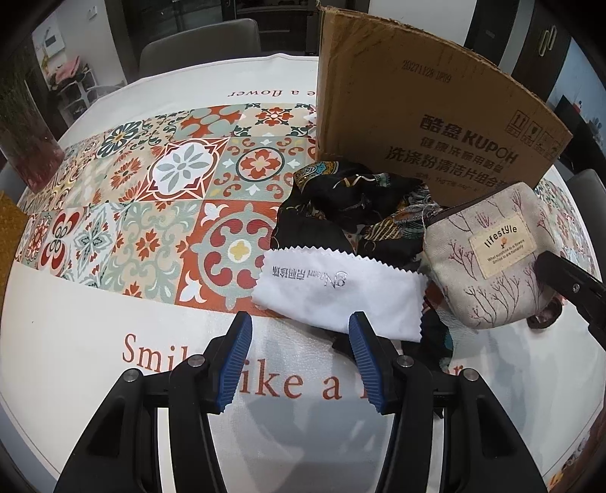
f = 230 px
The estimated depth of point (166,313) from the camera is 15.7 centimeters.
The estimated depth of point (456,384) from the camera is 6.3 centimeters.
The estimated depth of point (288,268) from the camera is 15.0 centimeters.
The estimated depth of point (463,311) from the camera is 10.6 centimeters.
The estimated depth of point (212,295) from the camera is 16.4 centimeters.
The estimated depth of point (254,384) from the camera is 13.9 centimeters.
